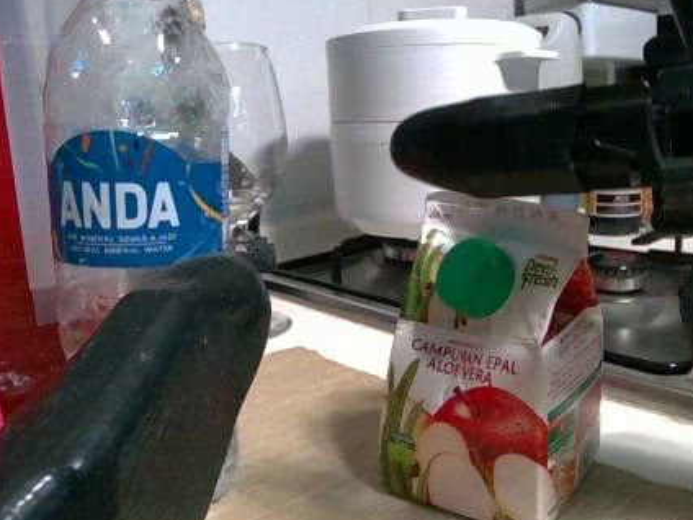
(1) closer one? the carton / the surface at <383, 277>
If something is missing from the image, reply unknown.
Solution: carton
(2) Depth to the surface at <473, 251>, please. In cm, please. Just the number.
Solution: 23.1
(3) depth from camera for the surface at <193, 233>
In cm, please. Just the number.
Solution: 22.5
